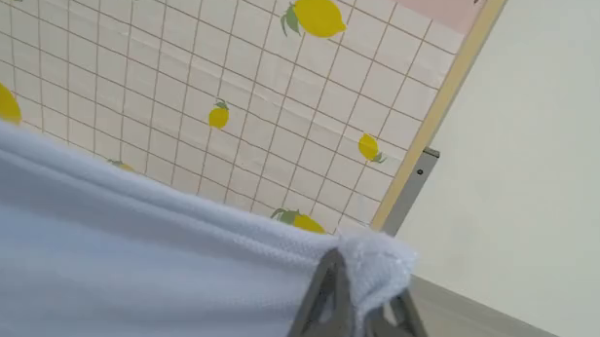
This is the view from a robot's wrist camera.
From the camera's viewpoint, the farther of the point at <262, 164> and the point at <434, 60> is the point at <262, 164>.
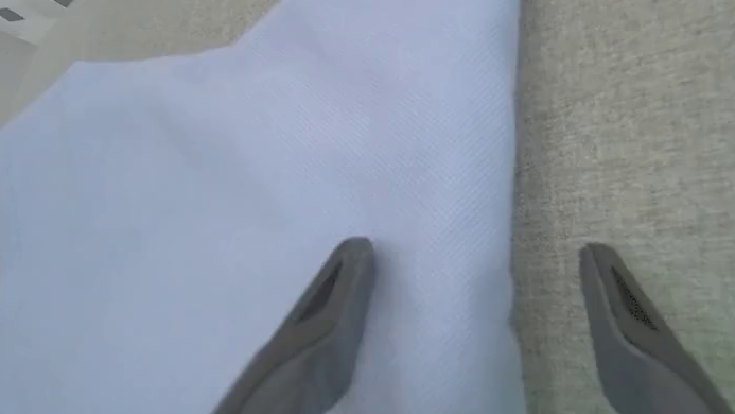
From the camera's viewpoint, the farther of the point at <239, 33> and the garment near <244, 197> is the point at <239, 33>.
